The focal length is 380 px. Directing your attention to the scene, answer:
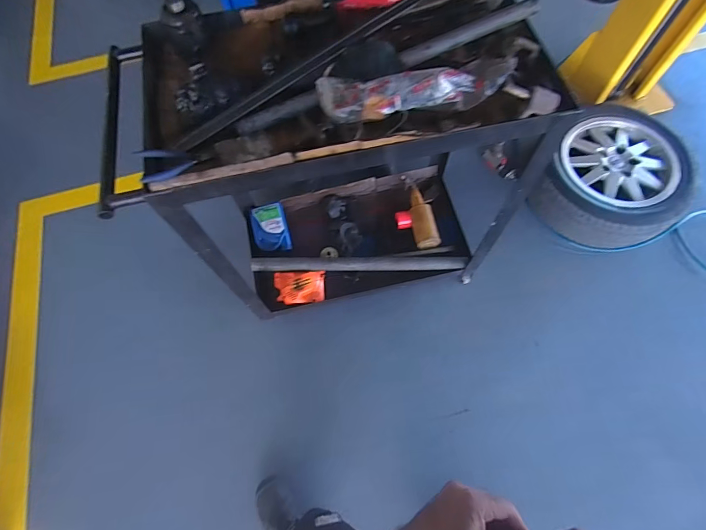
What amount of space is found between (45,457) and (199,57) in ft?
4.627

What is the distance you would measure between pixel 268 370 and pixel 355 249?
57.6 centimetres

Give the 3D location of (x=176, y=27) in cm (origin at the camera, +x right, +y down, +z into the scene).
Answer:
(-37.3, -50.2, 80.4)

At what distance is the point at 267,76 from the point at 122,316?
1221 mm

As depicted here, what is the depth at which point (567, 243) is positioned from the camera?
1.494 meters

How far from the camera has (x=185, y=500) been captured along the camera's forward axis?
138.4 cm

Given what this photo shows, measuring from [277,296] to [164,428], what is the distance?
2.218 ft

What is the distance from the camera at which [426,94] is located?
0.706 m

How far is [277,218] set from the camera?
148.1 centimetres

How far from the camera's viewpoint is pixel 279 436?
4.674 feet

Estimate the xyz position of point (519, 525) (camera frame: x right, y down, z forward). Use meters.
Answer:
(0.168, 0.263, 0.385)

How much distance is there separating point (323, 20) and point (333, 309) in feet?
3.109

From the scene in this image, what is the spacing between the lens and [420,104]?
2.299ft

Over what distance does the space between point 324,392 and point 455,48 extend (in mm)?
1207

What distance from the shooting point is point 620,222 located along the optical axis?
1.325 meters

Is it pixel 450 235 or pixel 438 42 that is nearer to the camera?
pixel 438 42

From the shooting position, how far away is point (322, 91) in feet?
2.334

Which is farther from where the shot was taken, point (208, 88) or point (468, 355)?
point (468, 355)

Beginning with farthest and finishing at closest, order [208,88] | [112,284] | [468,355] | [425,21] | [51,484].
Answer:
[468,355] > [112,284] > [51,484] > [425,21] > [208,88]

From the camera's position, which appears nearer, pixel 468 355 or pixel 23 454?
pixel 23 454

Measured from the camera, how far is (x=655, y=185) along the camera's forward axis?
4.441 feet

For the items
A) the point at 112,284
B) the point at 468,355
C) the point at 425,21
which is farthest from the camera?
the point at 468,355

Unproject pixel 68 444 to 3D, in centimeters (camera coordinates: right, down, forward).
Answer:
(-100.7, 63.4, 134.5)
